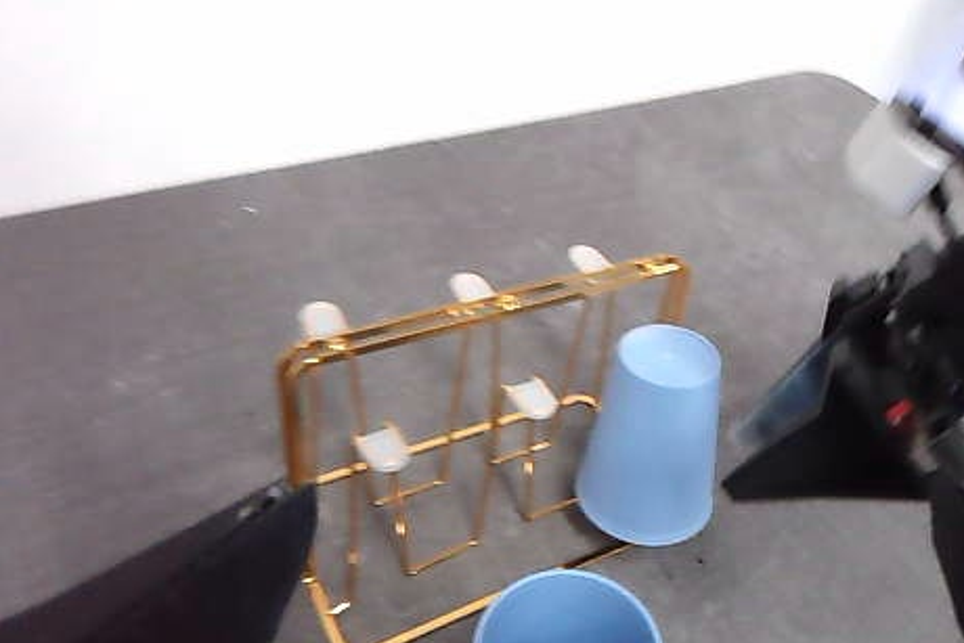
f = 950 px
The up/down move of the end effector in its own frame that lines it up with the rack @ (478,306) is 0.10 m down.
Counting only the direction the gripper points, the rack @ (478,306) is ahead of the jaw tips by 0.35 m.
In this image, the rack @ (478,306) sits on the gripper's left.
